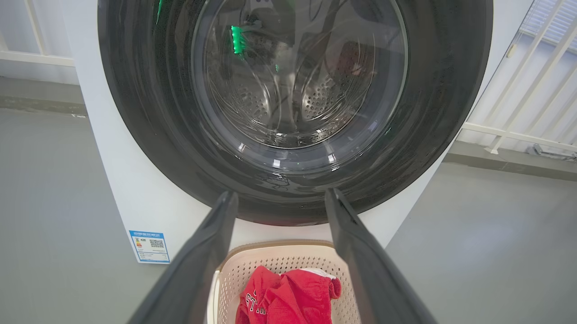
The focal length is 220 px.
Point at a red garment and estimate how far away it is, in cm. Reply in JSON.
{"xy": [287, 298], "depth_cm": 36.1}
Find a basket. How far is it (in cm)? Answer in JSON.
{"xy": [285, 255], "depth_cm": 46.7}
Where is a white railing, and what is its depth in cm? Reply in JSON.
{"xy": [529, 116], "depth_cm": 99.5}
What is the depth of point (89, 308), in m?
0.398
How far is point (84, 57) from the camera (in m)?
0.249
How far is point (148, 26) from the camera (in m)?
0.227
